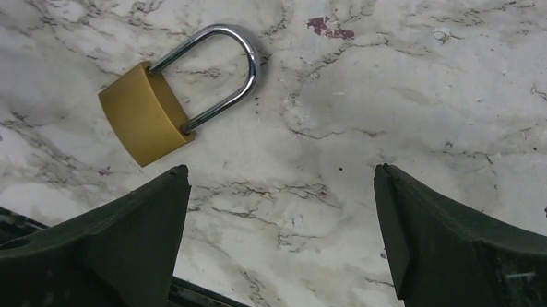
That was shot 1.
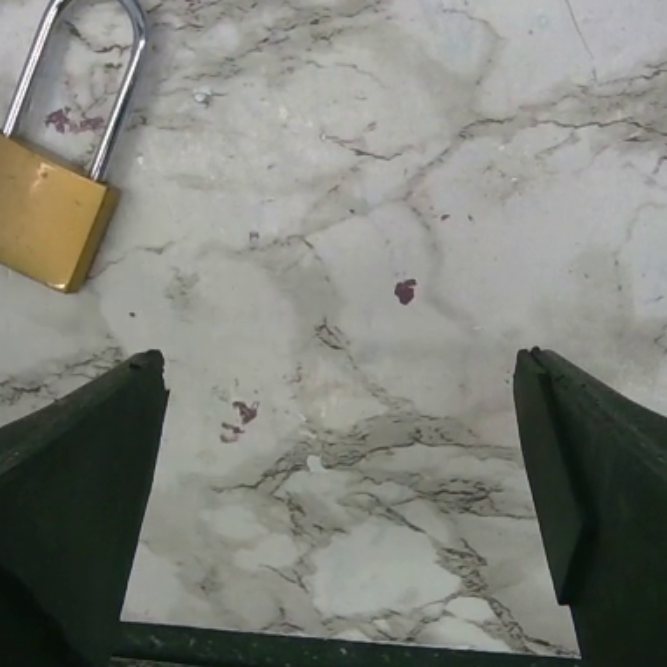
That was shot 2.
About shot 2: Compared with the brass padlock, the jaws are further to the right in the image.
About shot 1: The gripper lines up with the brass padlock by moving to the left.
